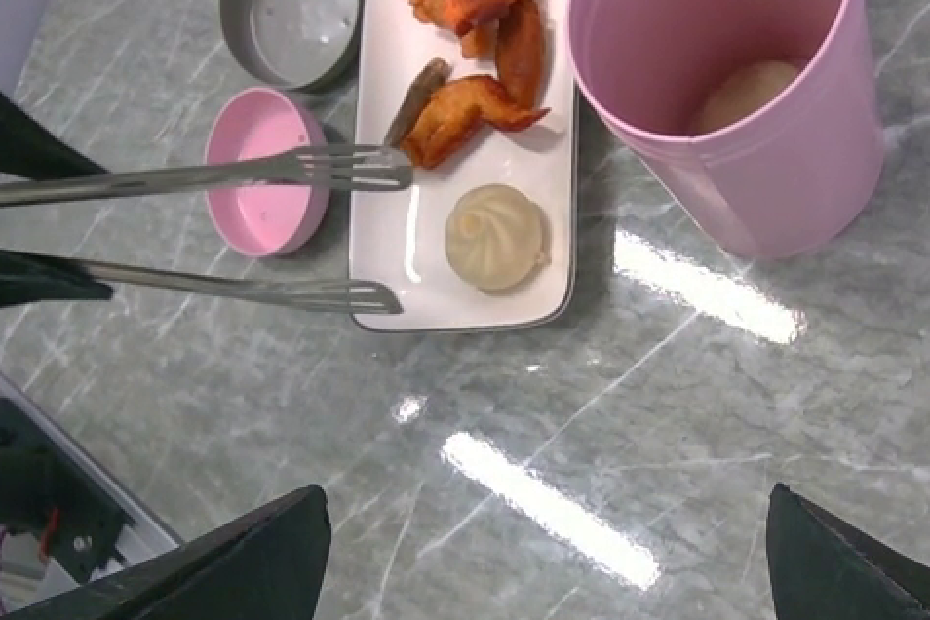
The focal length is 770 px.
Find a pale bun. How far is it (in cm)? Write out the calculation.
Location: (751, 88)
Edge pixels: (692, 126), (788, 62)
Size in the image = √((788 − 692)² + (126 − 62)²) = 115 px
True size ≈ 5.7 cm
Depth = focal length × true size / size in the image = 770 × 5.7 / 115 = 38.2 cm
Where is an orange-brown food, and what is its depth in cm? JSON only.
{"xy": [463, 117], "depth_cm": 45.5}
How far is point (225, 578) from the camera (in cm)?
10.5
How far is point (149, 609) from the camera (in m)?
0.088
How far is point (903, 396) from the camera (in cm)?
37.0
